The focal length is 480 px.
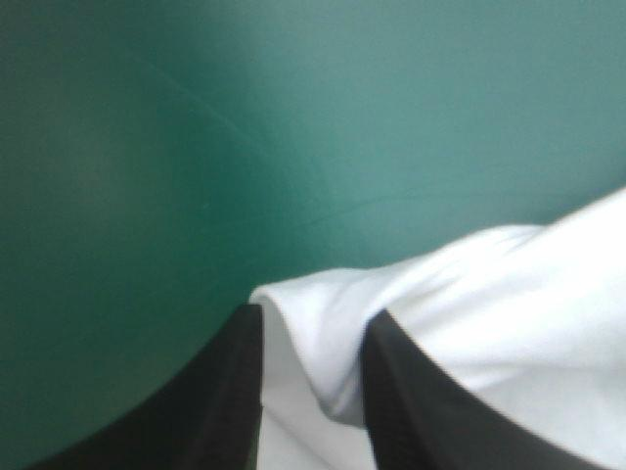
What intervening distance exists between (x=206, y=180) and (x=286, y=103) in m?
0.049

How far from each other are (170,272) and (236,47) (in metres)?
0.105

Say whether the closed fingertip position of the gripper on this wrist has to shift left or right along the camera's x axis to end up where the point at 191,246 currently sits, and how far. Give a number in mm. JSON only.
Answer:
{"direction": "left", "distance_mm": 52}

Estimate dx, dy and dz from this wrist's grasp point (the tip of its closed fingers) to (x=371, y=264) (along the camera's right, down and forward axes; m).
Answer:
(0.024, -0.010, 0.076)

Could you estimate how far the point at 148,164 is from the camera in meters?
0.217

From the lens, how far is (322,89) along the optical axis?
0.696 feet

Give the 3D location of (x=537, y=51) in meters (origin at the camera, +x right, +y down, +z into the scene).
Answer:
(0.095, -0.066, 0.203)

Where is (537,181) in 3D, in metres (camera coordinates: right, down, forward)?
(0.090, -0.012, 0.193)

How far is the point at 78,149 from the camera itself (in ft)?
0.730

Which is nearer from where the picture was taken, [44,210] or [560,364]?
[560,364]

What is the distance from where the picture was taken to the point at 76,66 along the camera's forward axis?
0.756ft

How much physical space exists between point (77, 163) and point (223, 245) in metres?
0.079

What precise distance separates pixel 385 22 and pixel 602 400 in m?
0.167

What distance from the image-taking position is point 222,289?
0.203 m

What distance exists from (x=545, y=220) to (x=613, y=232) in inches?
1.11

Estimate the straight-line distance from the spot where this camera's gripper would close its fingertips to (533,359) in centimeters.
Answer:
8.3

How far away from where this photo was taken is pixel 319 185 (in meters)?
0.205

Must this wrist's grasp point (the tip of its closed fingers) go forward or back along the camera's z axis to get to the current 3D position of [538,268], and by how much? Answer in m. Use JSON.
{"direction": "forward", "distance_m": 0.039}

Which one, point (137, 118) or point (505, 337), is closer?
point (505, 337)

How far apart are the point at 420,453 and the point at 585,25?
0.203 meters

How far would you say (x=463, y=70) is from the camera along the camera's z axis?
20.5 centimetres

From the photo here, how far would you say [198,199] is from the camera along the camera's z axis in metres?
0.211

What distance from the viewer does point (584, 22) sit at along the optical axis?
20.2cm

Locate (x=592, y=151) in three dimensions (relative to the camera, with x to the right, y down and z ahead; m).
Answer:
(0.111, -0.024, 0.192)

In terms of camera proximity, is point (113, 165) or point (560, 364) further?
point (113, 165)
